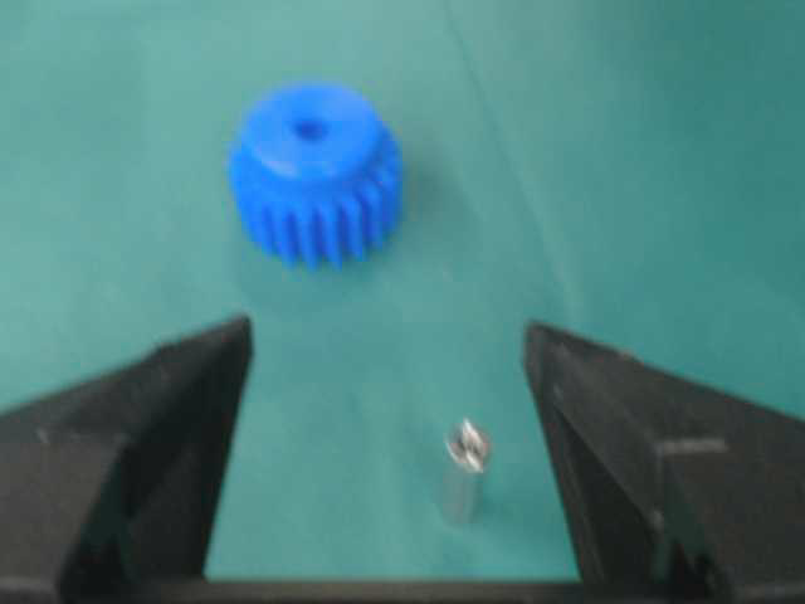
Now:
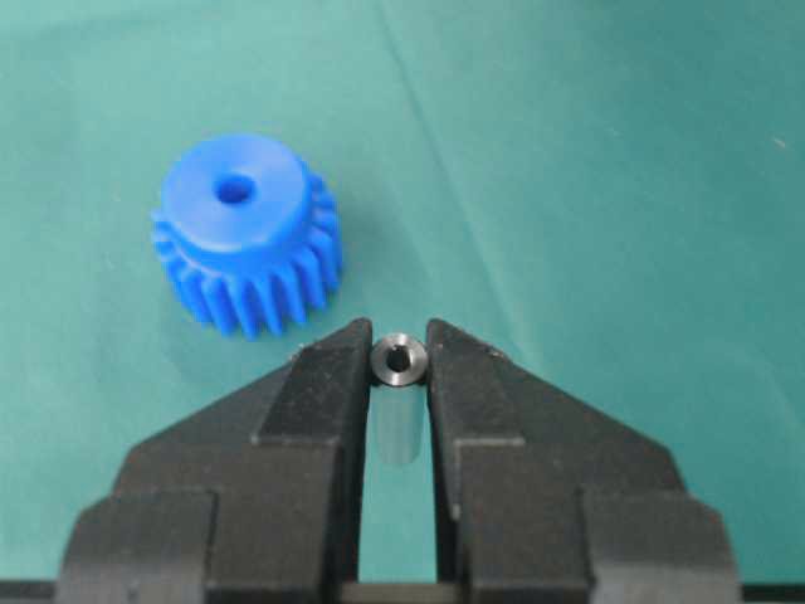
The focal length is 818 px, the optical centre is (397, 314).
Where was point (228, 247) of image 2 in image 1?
[300, 177]
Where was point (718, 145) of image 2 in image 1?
[758, 133]
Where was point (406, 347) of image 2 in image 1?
moved
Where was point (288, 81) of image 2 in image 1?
[357, 51]
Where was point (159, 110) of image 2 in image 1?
[235, 68]
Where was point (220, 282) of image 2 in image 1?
[289, 212]
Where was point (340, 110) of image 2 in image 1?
[404, 79]
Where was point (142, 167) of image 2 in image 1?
[218, 116]
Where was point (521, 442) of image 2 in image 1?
on the gripper
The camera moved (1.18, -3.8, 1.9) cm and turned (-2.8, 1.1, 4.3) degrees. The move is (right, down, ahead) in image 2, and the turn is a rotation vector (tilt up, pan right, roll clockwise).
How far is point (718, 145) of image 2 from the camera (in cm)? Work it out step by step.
Match in image 1: (758, 133)
Lens distortion: small
Corrected for the turn = (758, 133) rotated by (2.8, -1.1, -4.3) degrees = (728, 66)
Parallax in y = 66 − 145 = -79 px
Pixels from centre = 66 − 314 = -248 px
Depth = (focal length × move down − pixels from centre × move ahead) ÷ parallax = (818 × (-3.8) − (-248) × 1.9) ÷ (-79) = (-3108.4 − (-471.2)) ÷ (-79) = -2637.2 ÷ (-79) = 33.4 cm
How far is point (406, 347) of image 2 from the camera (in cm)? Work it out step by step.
Match in image 1: it moved, so can't triangulate
Estimated depth ≈ 14.5 cm
